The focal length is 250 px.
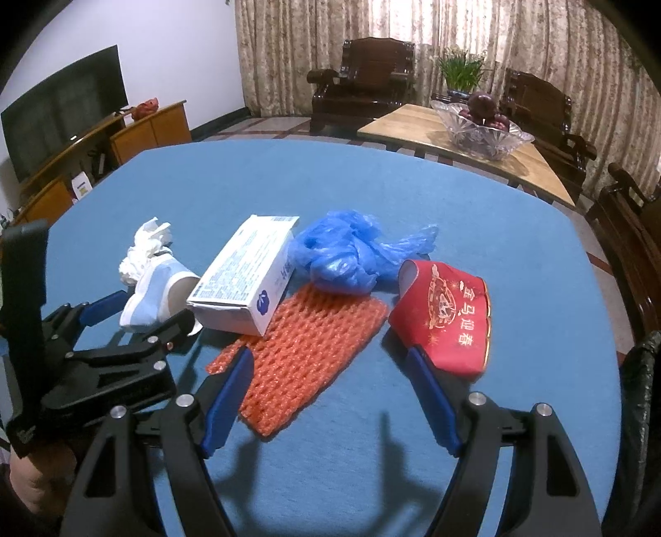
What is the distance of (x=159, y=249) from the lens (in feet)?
0.790

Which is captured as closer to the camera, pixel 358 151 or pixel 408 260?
pixel 408 260

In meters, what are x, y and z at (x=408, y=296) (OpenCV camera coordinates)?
(0.048, 0.010, 0.155)

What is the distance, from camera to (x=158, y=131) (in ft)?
4.902

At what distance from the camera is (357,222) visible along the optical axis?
20.5 cm

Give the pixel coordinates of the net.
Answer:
(303, 355)

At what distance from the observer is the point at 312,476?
0.402 ft

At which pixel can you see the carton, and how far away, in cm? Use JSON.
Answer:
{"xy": [243, 275], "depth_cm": 18.0}

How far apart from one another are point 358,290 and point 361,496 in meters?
0.146

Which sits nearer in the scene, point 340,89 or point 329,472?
point 329,472

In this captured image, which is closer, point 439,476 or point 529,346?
point 439,476

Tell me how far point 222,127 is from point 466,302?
3.478 metres

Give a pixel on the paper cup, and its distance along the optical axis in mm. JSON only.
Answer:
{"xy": [159, 289], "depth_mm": 172}

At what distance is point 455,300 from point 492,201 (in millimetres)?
247

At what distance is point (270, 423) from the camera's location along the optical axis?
0.137 metres

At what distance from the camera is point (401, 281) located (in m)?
0.184

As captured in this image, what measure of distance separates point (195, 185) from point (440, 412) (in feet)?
1.510

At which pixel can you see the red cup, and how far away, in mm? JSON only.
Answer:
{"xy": [444, 315], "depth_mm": 170}

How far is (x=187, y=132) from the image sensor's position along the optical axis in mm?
1799

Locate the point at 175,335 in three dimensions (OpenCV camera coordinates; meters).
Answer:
(-0.100, 0.035, 0.138)

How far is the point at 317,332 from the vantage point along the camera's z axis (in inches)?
7.02
